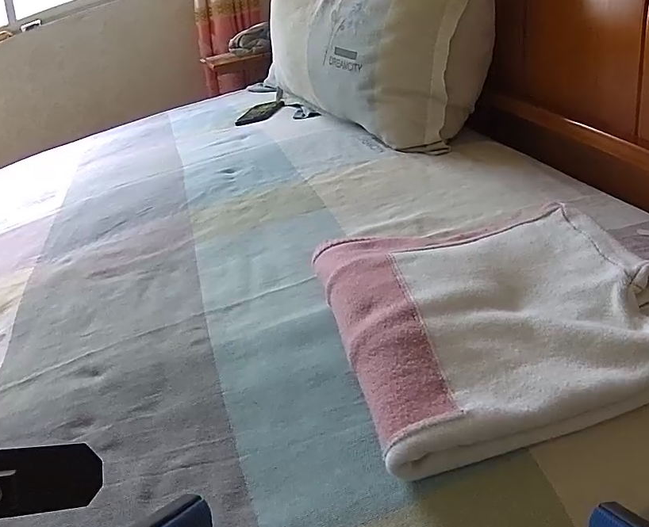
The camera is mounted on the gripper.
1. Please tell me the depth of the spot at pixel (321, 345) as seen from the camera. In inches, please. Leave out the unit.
19.4
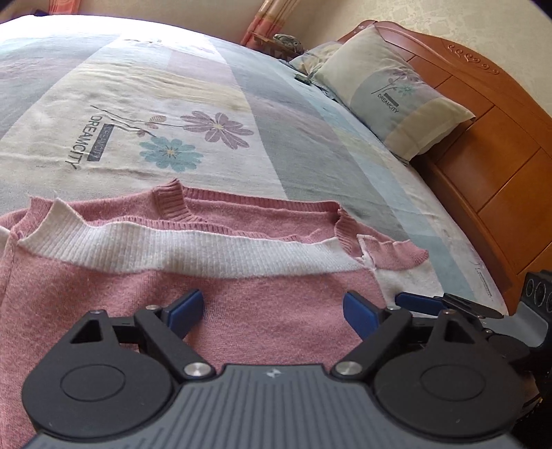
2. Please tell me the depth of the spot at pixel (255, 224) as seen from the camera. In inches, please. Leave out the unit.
9.5
